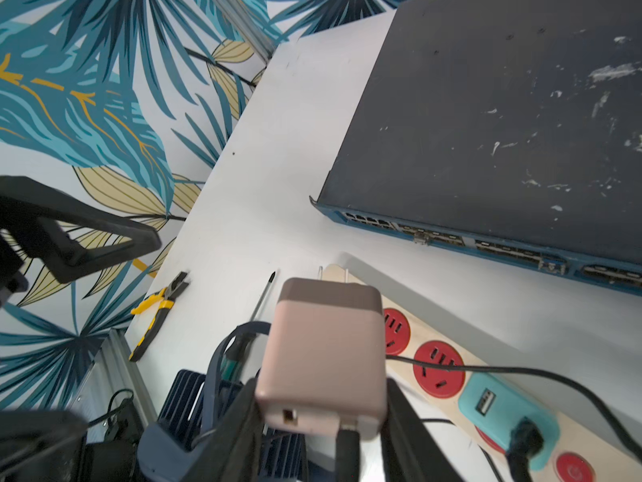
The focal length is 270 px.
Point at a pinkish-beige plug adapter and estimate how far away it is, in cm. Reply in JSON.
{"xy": [322, 385], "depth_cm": 8.0}
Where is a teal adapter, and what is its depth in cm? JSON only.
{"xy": [492, 404], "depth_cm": 14.3}
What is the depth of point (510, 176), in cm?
21.0
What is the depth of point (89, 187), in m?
0.53
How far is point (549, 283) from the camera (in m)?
0.21
